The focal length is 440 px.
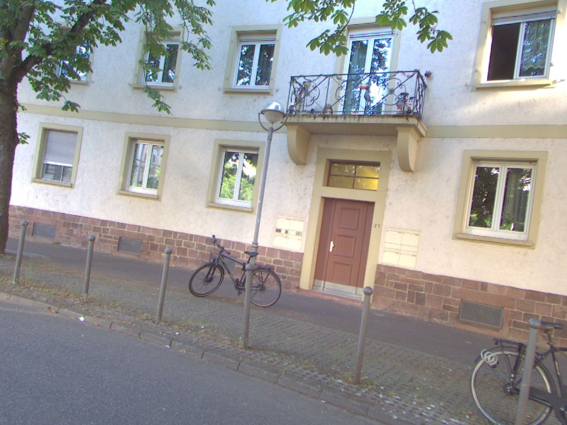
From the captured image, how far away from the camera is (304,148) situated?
1068 cm

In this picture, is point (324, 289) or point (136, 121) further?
point (136, 121)

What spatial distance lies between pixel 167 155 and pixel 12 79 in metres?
4.16

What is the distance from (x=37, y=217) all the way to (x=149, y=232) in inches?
151

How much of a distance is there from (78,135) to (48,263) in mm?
4834

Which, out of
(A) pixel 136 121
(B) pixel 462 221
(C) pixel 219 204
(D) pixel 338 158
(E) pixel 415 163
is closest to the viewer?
(B) pixel 462 221

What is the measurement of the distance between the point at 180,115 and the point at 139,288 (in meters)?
5.65

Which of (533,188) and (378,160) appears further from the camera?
(378,160)

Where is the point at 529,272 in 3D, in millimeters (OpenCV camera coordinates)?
(4663, 1084, 8191)

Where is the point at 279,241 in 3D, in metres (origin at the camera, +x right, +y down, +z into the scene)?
(-0.11, 0.71, 10.93)

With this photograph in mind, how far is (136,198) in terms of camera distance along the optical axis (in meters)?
12.6

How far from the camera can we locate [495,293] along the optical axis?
839 cm

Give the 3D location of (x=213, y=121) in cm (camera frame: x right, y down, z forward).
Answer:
(-190, -239, 1202)

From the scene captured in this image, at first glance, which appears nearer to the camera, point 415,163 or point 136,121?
point 415,163

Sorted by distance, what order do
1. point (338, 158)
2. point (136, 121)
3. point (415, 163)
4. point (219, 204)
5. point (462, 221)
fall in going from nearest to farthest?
point (462, 221) → point (415, 163) → point (338, 158) → point (219, 204) → point (136, 121)

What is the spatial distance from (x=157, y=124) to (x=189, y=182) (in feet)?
6.59

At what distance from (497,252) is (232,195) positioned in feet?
22.6

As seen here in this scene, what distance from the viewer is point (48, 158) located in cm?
1369

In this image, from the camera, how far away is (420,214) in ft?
30.9

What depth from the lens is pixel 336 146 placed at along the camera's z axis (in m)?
10.5

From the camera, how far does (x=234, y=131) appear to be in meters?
11.7

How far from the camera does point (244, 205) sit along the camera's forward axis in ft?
38.2

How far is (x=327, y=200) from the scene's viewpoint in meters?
10.8
